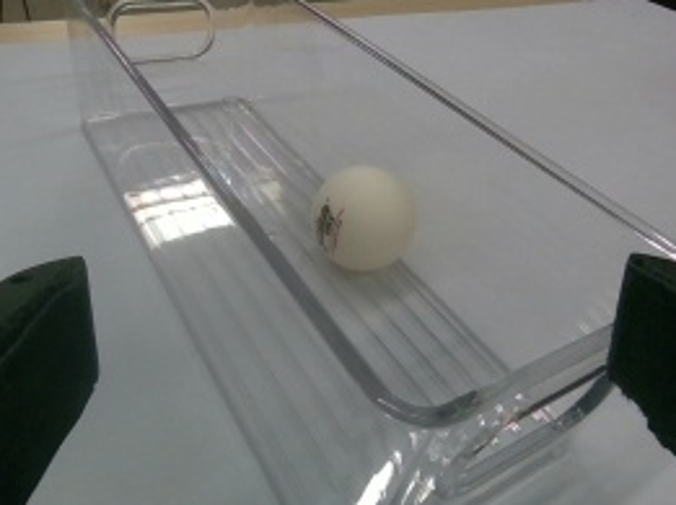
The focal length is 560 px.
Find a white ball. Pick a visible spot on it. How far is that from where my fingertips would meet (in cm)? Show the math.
Where the fingertips would meet: at (346, 275), depth ≈ 11.2 cm
White ball: at (366, 211), depth ≈ 20.1 cm
Forward = object depth - fingertip depth = 20.1 - 11.2 = 8.9 cm
Right of the fingertips ≈ 1.6 cm
Down from the fingertips ≈ -1.8 cm
Total distance = √(forward² + right² + down²) = √(8.9² + 1.6² + (-1.8)²) = 9.2 cm
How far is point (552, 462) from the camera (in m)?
0.171
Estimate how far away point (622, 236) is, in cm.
15.5
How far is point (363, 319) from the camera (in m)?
0.207
